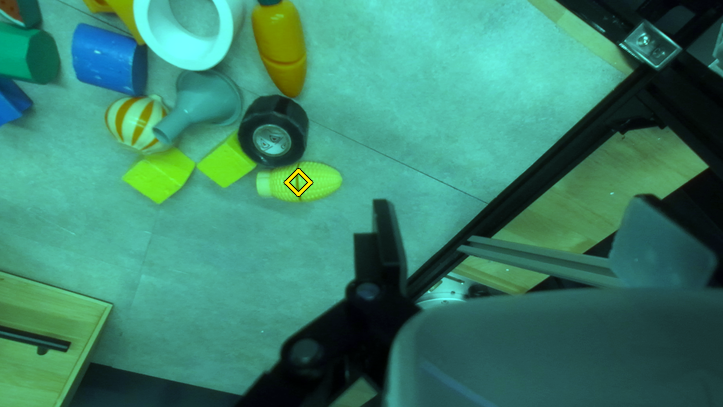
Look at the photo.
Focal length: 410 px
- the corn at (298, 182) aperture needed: 35 mm
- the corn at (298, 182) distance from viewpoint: 362 mm
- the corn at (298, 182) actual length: 79 mm
